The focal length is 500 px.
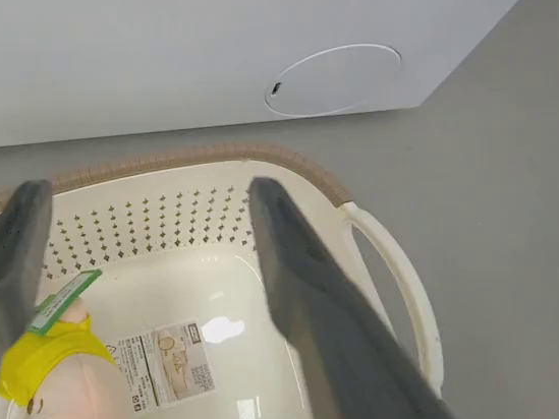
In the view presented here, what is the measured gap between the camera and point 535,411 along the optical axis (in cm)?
48.2

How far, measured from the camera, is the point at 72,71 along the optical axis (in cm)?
34.8

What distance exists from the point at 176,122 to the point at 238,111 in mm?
59

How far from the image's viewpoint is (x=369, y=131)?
553 mm

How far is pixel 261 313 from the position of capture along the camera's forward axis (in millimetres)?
446

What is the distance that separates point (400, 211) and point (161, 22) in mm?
309

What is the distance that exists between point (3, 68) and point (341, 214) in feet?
0.84

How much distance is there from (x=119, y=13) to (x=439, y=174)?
1.215ft

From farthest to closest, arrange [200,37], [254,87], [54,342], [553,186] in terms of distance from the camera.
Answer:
[553,186]
[254,87]
[200,37]
[54,342]

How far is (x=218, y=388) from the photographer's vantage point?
1.372 feet

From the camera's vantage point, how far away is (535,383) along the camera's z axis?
0.49 metres

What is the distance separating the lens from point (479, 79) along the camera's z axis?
608 mm

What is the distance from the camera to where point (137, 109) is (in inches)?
16.62

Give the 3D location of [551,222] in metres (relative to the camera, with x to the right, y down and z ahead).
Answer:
(0.260, 0.010, 0.556)

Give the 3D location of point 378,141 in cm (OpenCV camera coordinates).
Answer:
(9.9, -7.1, 55.1)

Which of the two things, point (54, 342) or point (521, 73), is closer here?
point (54, 342)

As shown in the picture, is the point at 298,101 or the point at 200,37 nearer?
the point at 200,37

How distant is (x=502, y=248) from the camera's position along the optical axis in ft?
1.75

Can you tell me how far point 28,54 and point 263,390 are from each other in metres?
0.32

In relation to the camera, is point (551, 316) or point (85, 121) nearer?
point (85, 121)

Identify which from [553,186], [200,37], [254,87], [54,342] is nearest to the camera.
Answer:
[54,342]

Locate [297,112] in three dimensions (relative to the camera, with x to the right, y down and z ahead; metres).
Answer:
(0.017, -0.093, 0.491)

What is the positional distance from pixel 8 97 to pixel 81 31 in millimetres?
101
